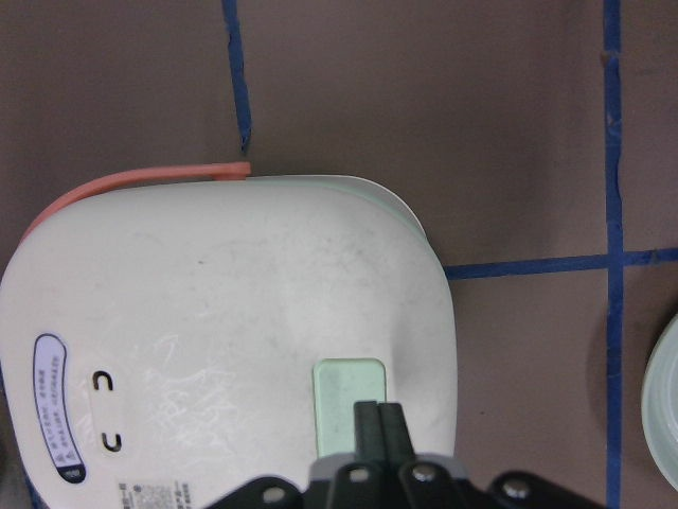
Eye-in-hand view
please estimate depth for the surface at (51, 428)
Answer: about 19.2 centimetres
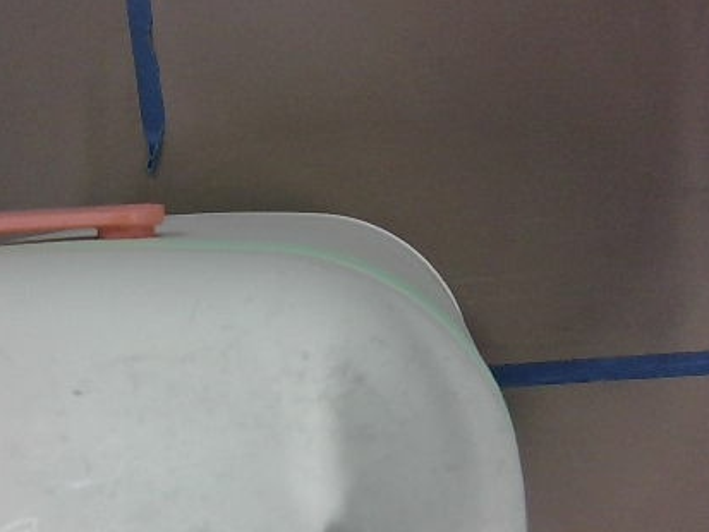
please estimate depth for the surface at (493, 383)
Answer: about 17.0 centimetres
